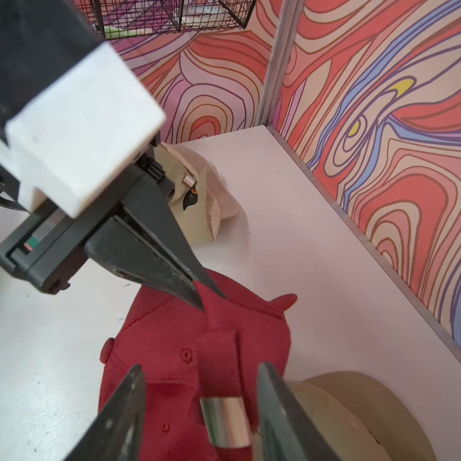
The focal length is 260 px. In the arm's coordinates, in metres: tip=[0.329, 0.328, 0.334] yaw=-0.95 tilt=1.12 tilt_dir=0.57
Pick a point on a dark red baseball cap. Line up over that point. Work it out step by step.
Dark red baseball cap: at (186, 343)
Going straight down, the gripper lands at: (198, 389)
Offset right in the image ≈ -0.006 m
Offset up in the image ≈ 0.025 m
Image right, in the arm's axes = (cos(yaw), sin(yaw)) = (cos(-0.95), sin(-0.95)) = (0.582, -0.813)
Image up, in the arm's axes = (-sin(yaw), cos(yaw)) = (0.813, 0.582)
Move = offset right × image right + offset up × image up = -0.006 × (0.582, -0.813) + 0.025 × (0.813, 0.582) = (0.017, 0.019) m
Goal = tip + move = (0.329, 0.328) + (0.017, 0.019) = (0.346, 0.347) m
Distance to move = √(0.017² + 0.019²) = 0.025 m
Lined up already (within 0.02 m)? 0.025 ≥ 0.02, so no
